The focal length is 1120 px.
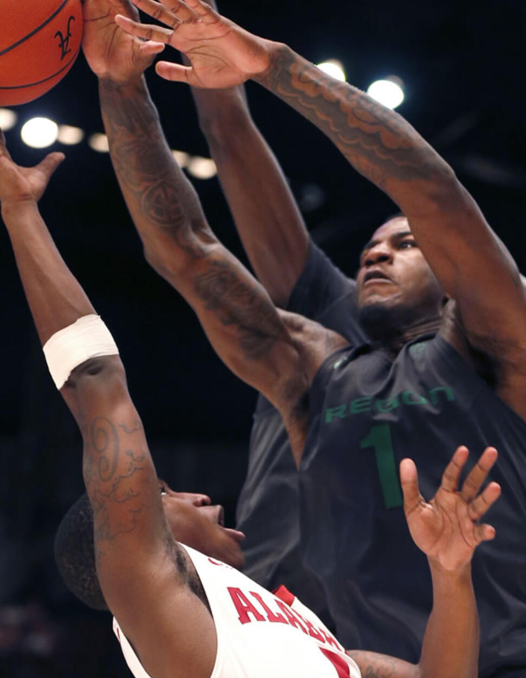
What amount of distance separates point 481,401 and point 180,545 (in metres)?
1.07

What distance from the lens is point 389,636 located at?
8.63 feet

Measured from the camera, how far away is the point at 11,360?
35.5 ft

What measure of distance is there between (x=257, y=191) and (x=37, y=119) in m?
3.99

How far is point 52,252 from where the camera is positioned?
207cm

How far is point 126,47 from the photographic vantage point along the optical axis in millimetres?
2894

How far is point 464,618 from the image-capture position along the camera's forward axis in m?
2.12

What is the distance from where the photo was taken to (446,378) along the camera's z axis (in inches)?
110

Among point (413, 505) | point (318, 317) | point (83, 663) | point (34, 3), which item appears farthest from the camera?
point (83, 663)

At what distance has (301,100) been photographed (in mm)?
2645

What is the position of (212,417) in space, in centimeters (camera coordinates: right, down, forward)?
(-52, 81, 1144)

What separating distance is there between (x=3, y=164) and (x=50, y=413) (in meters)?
8.44

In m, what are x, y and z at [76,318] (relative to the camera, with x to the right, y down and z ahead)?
(-0.34, -0.04, 2.03)

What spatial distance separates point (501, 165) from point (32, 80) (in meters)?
5.35

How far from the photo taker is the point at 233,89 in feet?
11.7

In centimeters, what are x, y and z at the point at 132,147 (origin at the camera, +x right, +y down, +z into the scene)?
(-36, -52, 307)

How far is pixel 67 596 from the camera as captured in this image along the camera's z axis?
35.6 ft

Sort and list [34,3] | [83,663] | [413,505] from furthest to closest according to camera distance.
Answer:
[83,663], [34,3], [413,505]

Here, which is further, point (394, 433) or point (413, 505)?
point (394, 433)

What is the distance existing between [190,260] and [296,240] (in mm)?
528

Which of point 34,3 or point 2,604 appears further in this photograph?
point 2,604

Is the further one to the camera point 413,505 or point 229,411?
point 229,411

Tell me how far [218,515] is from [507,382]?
33.9 inches
